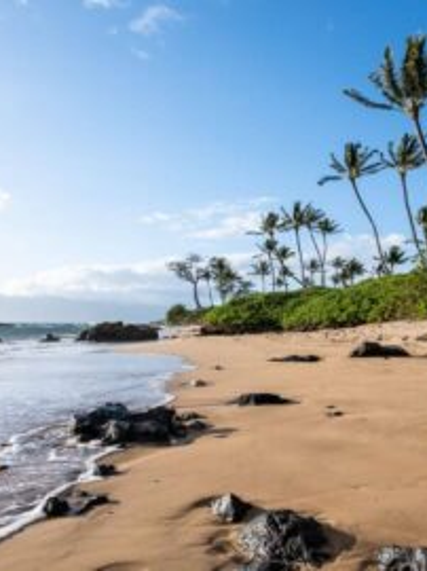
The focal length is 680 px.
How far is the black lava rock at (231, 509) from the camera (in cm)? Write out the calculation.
Edge pixels: (210, 507), (253, 507)
Actual size ≈ 26.4 cm
Apparent size = 253 − 210 = 43 px
Depth = focal length × actual size ÷ apparent size = 680 × 26.4 ÷ 43 = 417.5 cm
